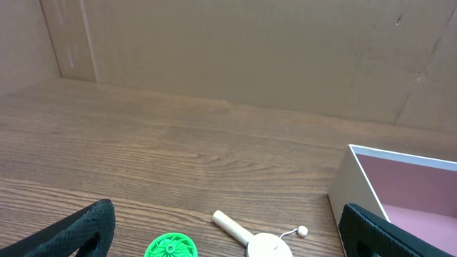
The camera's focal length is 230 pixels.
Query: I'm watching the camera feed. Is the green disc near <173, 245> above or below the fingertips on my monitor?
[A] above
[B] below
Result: [B]
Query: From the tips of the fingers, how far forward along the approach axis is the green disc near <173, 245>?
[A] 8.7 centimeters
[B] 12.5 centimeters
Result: [A]
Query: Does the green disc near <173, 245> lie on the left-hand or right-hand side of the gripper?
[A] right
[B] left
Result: [B]
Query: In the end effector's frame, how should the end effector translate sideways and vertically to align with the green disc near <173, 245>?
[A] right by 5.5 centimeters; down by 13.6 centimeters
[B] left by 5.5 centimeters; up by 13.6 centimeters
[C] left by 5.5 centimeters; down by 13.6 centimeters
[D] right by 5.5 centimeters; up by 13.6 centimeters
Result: [C]
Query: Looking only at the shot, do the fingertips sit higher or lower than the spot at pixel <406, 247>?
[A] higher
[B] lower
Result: [A]
